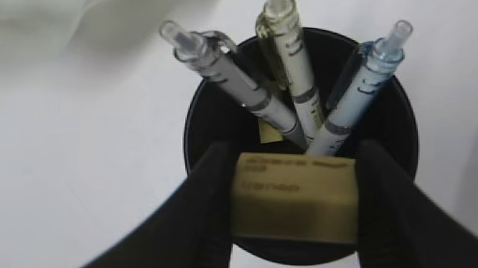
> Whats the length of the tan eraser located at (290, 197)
0.029 metres, roughly.
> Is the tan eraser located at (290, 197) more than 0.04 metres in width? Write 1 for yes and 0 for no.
0
